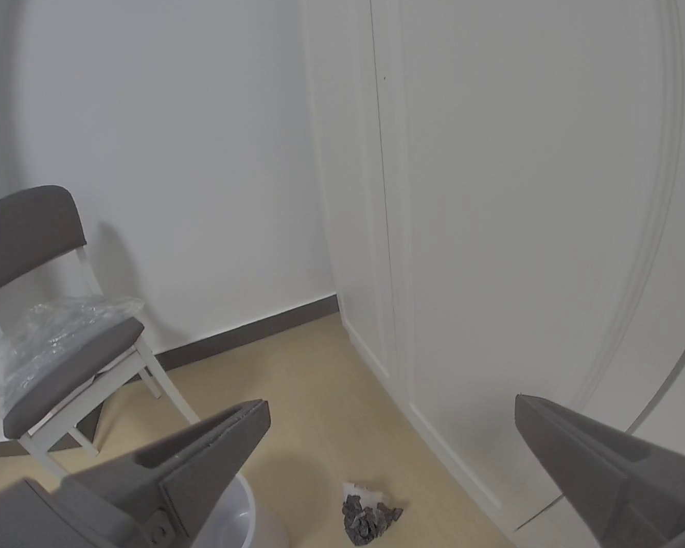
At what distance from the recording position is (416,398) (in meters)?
0.533

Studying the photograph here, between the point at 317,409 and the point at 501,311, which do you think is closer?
the point at 501,311

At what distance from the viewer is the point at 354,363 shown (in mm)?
916

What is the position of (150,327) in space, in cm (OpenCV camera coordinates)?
(-73.9, 20.1, 91.1)

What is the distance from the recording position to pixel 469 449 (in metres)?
0.378

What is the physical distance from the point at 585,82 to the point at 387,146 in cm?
28.1

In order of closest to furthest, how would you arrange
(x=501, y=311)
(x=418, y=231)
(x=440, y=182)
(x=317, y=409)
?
(x=501, y=311) → (x=440, y=182) → (x=418, y=231) → (x=317, y=409)

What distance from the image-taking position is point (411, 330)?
45.6cm

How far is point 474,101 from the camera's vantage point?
7.74 inches

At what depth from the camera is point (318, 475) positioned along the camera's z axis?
22.87 inches

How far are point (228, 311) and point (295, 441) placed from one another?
0.553m

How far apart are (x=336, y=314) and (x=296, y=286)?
0.230 meters

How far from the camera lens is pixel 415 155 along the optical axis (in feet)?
1.009

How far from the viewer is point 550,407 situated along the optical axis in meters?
0.065

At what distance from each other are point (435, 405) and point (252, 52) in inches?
42.77

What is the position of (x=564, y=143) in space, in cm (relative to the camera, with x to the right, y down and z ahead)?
(15.2, -9.3, 13.4)

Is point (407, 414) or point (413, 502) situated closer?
point (413, 502)

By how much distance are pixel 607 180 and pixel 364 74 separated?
0.375 m

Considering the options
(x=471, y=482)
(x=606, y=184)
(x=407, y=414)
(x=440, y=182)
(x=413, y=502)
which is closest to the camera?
(x=606, y=184)

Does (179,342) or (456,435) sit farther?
(179,342)

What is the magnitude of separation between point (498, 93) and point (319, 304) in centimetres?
104.9

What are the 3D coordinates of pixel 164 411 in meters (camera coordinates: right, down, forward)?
(-0.644, 0.477, 0.810)

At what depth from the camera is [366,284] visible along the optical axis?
2.016 ft
